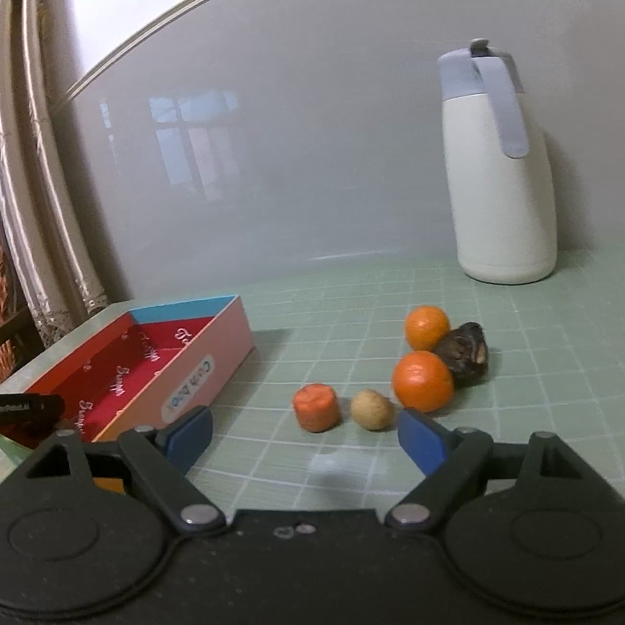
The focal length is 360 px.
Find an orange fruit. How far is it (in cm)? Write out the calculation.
Location: (423, 382)
Opposite edges: (398, 399), (445, 365)
Size in pixels = √((445 − 398)² + (399 − 365)²) = 58 px
Physical size ≈ 3.6 cm
Depth = focal length × physical size ÷ size in pixels = 360 × 3.6 ÷ 58 = 22.3 cm
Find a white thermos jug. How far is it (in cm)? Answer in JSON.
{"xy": [497, 168], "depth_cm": 29.6}
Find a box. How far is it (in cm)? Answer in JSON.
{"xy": [107, 393], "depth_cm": 34.2}
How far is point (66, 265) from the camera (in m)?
0.703
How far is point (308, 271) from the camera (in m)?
0.572
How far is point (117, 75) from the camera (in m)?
0.520
